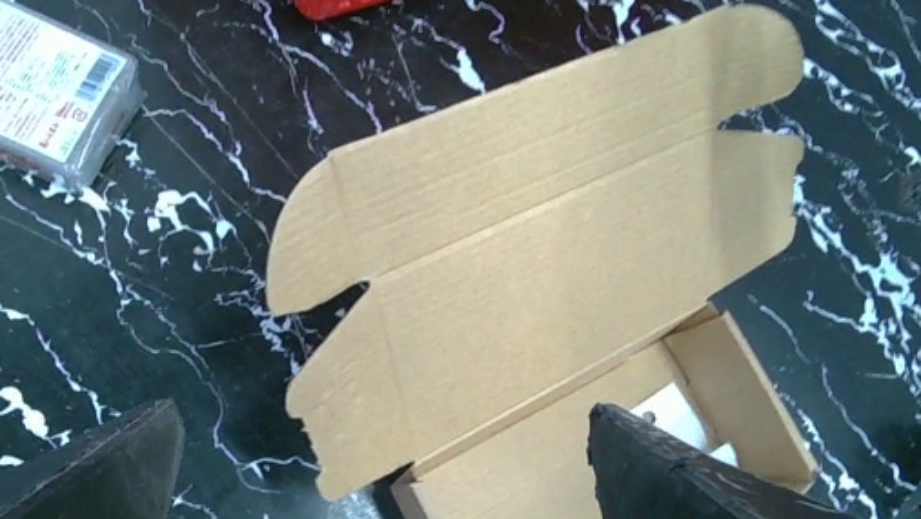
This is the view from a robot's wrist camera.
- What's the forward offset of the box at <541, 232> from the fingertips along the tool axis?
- The box at <541, 232>: 13 centimetres.
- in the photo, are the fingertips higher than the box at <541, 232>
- No.
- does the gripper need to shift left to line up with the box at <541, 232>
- No.
